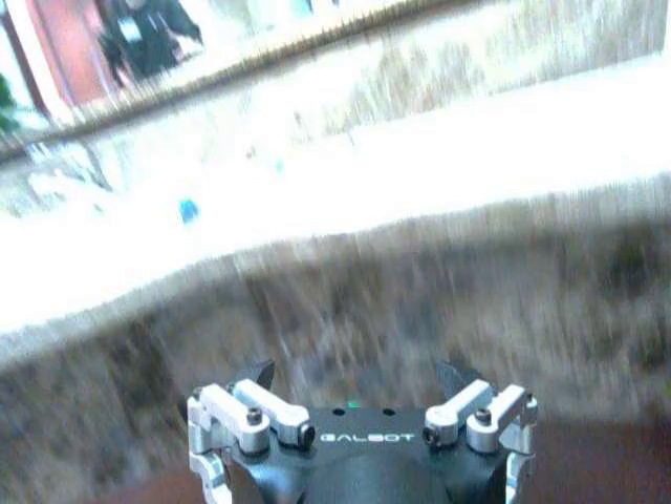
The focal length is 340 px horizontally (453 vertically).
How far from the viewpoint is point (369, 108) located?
2.282ft

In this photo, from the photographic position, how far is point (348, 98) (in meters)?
0.692
